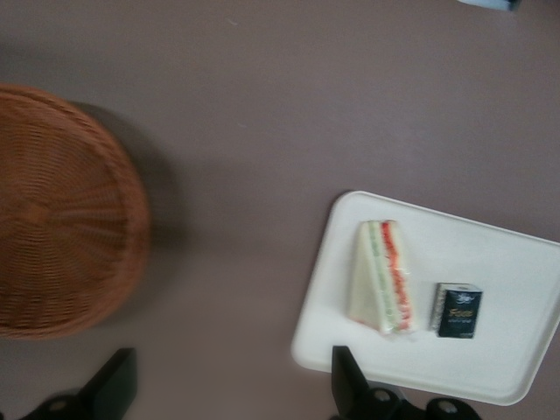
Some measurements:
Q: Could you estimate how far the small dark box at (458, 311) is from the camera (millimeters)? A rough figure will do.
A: 446
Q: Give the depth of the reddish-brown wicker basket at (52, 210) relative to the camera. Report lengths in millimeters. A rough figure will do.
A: 415
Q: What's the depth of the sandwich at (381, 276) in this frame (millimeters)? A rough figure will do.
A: 398
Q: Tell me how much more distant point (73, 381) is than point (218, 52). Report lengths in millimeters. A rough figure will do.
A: 61
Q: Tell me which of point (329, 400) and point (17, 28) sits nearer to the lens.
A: point (17, 28)
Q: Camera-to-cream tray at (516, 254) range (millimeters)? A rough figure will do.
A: 471
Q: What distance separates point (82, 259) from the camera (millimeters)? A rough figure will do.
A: 423
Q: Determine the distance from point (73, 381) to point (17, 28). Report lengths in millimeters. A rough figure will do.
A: 449
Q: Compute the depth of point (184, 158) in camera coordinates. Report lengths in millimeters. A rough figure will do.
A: 423
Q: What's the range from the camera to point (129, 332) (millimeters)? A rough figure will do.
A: 457
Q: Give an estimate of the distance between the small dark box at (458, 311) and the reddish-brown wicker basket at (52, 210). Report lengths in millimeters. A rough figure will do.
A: 534
